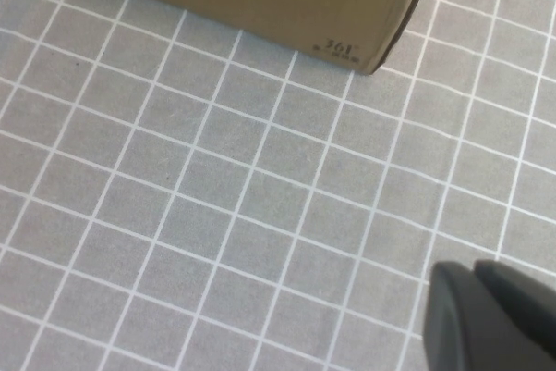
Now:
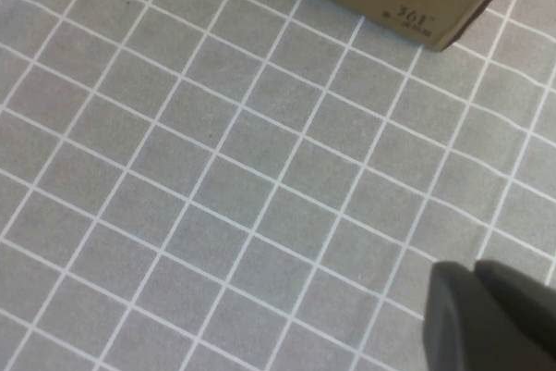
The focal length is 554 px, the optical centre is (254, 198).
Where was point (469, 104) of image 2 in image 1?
[401, 120]
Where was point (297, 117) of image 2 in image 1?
[247, 151]
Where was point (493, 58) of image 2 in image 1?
[419, 76]
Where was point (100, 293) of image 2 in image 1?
[79, 339]
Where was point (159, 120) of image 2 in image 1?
[118, 169]
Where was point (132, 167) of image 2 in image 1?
[97, 217]
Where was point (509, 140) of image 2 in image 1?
[442, 149]
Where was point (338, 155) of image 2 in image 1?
[288, 182]
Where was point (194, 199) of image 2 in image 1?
[159, 239]
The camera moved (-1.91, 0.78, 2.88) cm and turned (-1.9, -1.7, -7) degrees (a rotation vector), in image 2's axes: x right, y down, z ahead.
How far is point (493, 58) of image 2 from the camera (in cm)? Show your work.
Match in image 1: (419, 76)
Lens distortion: small
Without the rotation = (419, 76) rotated by (1.9, 1.7, 7) degrees = (453, 78)
Shift in x = 453 − 493 = -40 px
Pixels from centre = 453 − 254 = 199 px
Depth = (focal length × move right − pixels from centre × move ahead) / shift = (554 × (-1.91) − 199 × 2.88) / (-40) = (-1058.14 − 573.12) / (-40) = -1631.26 / (-40) = 40.8 cm
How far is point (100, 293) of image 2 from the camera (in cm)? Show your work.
Match in image 1: (79, 339)
Lens distortion: small
Without the rotation = (79, 339) rotated by (1.9, 1.7, 7) degrees = (84, 297)
Shift in x = 84 − 100 = -16 px
Pixels from centre = 84 − 254 = -170 px
Depth = (focal length × move right − pixels from centre × move ahead) / shift = (554 × (-1.91) − (-170) × 2.88) / (-16) = (-1058.14 − (-489.6)) / (-16) = -568.54 / (-16) = 35.5 cm
